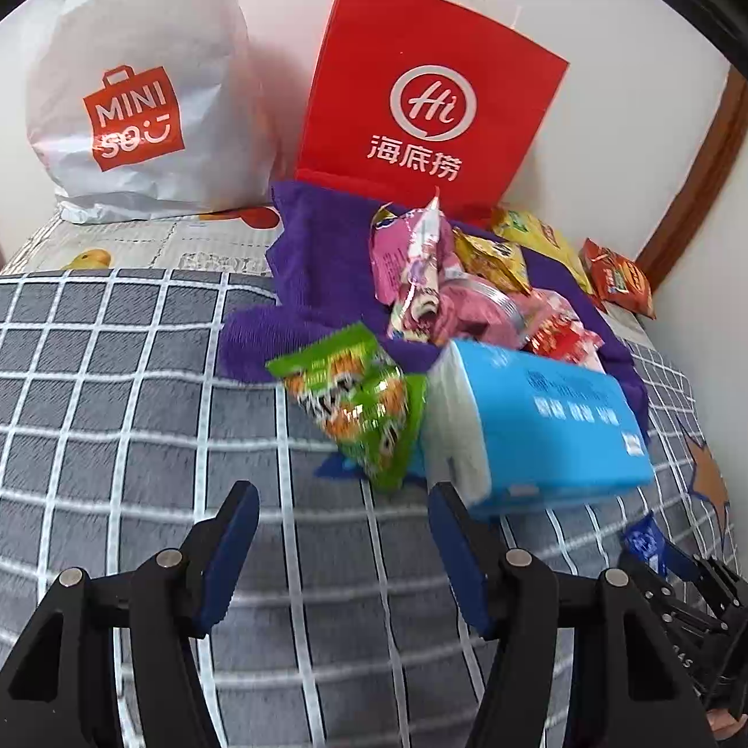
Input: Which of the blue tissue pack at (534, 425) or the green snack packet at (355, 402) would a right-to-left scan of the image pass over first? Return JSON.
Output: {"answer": "the blue tissue pack"}
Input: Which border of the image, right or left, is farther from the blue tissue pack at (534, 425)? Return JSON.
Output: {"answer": "left"}
